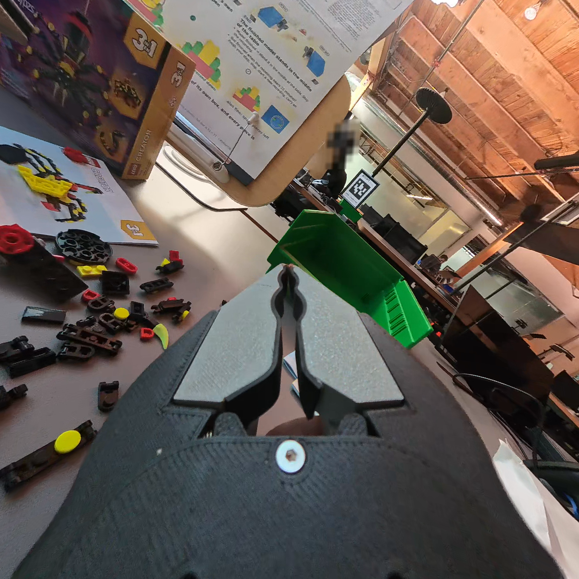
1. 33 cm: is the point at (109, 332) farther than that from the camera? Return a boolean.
False
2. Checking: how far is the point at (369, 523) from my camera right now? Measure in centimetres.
Its depth is about 4.1 cm.
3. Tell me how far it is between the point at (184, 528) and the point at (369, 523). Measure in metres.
~0.031 m
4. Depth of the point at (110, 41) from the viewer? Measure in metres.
Close to 0.221 m.
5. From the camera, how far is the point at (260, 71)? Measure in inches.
About 12.6 in from the camera.
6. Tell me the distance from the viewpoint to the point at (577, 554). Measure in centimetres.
Estimated at 16.9 cm.
